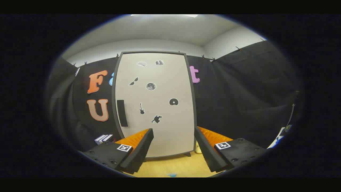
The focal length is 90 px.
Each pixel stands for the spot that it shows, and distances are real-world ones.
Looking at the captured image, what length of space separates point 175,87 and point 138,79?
0.622 ft

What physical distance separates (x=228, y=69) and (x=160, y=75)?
1.00m

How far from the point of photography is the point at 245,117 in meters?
0.72

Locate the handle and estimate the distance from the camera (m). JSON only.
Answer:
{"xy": [122, 113], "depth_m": 0.341}

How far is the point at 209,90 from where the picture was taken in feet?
3.85

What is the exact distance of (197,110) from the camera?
3.776 feet

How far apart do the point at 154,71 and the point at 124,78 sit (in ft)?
0.51

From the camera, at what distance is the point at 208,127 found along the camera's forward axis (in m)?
1.11

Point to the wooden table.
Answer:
[170, 167]

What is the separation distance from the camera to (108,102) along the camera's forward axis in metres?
0.78

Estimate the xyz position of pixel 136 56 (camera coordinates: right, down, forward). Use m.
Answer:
(-0.199, -0.270, 0.394)

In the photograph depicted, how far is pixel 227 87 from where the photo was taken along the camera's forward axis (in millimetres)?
954

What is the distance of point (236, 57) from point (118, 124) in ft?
4.55

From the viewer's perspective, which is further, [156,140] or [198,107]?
[198,107]

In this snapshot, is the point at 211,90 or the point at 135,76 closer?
the point at 135,76

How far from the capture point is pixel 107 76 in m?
0.78

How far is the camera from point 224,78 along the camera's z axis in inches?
38.79

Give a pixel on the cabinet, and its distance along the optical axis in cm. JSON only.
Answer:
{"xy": [156, 104], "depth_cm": 39.3}

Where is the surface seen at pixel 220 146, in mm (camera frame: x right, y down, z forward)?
(52, 59, 71)

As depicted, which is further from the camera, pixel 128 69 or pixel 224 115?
pixel 224 115
